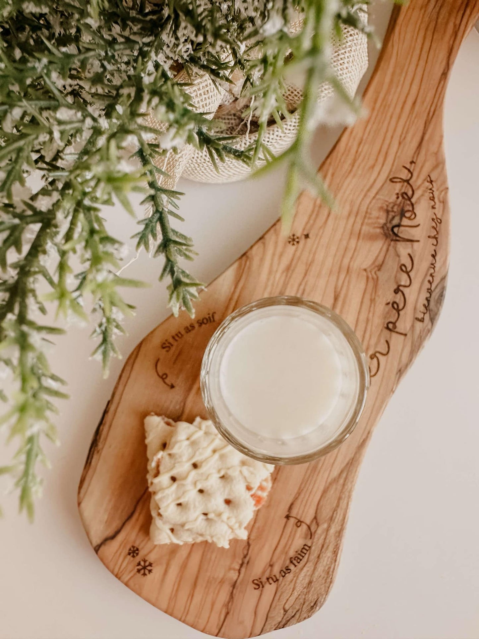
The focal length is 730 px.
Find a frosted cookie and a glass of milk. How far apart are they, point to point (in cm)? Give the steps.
Frosted cookie: pixel (200, 483), depth ≈ 35.5 cm
Glass of milk: pixel (285, 379), depth ≈ 34.6 cm
Difference across the image ≈ 6.6 cm
Depth difference = 35.5 - 34.6 = 0.9 cm
Total distance = √(difference across the image² + depth difference²) = √(6.6² + 0.9²) = 6.7 cm
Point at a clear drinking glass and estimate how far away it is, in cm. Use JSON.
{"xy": [337, 413], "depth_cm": 34.9}
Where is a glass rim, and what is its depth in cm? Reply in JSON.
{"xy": [357, 358], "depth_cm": 34.7}
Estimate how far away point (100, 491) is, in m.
0.365
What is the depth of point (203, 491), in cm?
35.8
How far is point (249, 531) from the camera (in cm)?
36.6
